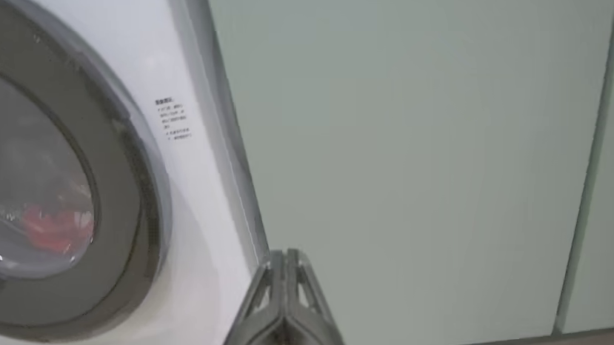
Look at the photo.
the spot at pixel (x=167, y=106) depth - 42.5 cm
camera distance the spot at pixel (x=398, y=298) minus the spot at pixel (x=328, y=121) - 9.4 cm
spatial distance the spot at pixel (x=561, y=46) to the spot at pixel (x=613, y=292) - 39.1 cm
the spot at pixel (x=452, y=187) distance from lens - 48.4 cm
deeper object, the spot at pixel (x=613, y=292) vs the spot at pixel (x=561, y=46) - the spot at pixel (x=613, y=292)
